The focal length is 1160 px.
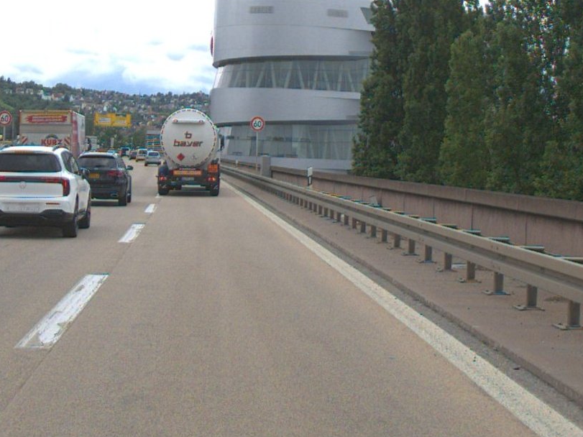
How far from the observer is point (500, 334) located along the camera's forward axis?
33.4ft

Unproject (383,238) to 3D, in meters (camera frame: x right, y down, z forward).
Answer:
(1.75, 0.36, 22.32)

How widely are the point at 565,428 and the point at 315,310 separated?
17.2 feet

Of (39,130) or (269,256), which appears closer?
(269,256)

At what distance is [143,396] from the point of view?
7.55 m

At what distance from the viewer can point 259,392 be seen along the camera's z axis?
7.78m

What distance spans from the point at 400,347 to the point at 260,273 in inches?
242

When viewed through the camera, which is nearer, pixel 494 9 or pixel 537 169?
pixel 537 169

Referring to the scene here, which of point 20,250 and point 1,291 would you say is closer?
point 1,291

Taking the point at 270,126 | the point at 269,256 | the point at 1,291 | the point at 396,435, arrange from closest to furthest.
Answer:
the point at 396,435 < the point at 1,291 < the point at 269,256 < the point at 270,126

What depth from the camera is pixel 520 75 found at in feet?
169

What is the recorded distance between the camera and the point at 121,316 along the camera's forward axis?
37.2 ft

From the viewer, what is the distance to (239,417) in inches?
276

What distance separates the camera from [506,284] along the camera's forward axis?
13391mm

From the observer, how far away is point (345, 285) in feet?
47.8

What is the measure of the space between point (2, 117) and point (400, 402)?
54.9 m

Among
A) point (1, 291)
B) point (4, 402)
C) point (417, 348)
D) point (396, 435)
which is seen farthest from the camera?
point (1, 291)

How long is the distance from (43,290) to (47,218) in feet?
23.2

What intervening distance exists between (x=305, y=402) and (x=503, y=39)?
46527mm

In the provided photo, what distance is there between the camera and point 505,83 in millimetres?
53728

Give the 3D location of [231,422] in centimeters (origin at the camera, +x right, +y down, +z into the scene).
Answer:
(-36, 114, 688)

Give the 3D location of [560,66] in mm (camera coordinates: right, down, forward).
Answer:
(11532, -6240, 50460)

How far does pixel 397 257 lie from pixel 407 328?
7003 mm
